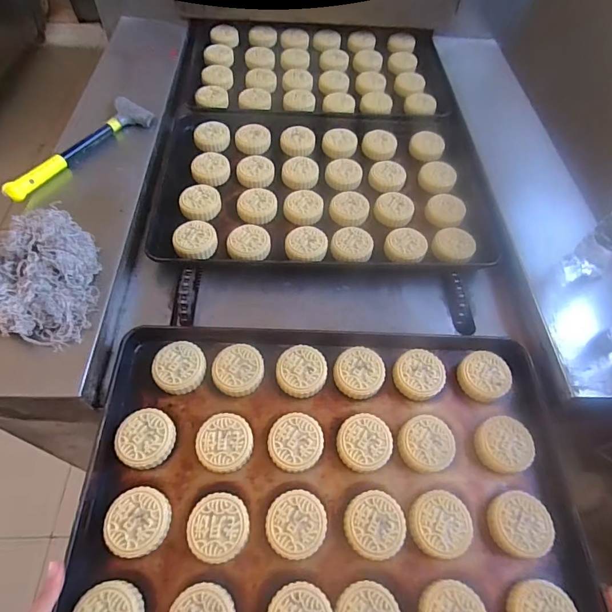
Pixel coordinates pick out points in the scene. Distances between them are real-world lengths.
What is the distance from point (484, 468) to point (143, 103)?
917 millimetres

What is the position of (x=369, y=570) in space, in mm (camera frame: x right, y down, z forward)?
(74, 308, 471)

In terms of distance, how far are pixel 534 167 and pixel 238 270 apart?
67.8cm

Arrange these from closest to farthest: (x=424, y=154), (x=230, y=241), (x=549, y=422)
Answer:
(x=549, y=422) < (x=230, y=241) < (x=424, y=154)

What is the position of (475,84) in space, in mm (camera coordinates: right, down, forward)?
(427, -558, 1016)

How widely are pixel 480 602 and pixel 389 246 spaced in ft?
1.630

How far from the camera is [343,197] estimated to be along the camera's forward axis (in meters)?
0.742

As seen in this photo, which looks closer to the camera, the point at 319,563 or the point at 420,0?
the point at 319,563

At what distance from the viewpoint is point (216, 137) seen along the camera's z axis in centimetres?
82.6

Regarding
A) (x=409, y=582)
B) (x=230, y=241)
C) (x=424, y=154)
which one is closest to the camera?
(x=409, y=582)

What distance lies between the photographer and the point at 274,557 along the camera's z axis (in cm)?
48.1

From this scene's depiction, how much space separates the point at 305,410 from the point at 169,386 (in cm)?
19.0

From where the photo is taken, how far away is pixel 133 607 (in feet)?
1.409

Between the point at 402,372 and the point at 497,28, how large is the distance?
38.73 inches

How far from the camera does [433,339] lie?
63.1 centimetres

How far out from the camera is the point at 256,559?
18.75 inches

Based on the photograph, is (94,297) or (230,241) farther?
(230,241)

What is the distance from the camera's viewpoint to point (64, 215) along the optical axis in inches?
23.34

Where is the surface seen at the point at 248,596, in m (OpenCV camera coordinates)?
(-0.065, 0.328, 0.457)

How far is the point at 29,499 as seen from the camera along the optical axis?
1561 millimetres

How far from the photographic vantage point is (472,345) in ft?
2.034

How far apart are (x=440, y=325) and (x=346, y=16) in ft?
2.923

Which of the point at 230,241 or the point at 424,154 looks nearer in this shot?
the point at 230,241
